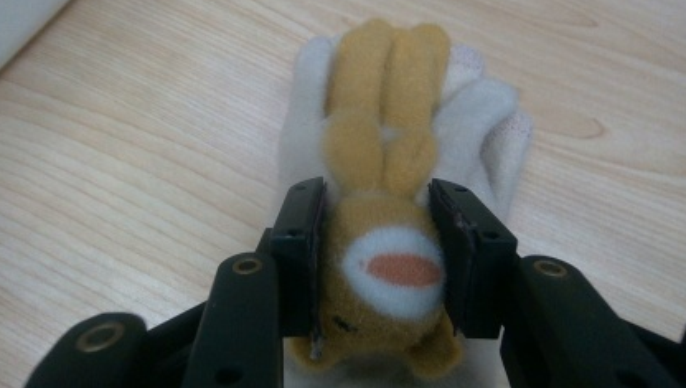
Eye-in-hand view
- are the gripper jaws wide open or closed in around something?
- They're closed in around the plush toy's body.
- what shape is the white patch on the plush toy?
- Roughly oval
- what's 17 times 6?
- 17 times 6 is 102.
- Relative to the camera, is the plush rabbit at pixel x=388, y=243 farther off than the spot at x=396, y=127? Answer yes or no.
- no
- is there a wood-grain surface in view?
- Yes, there's a light wood-grain surface in view.
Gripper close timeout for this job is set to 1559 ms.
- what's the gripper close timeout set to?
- The gripper close timeout is 1559 ms.
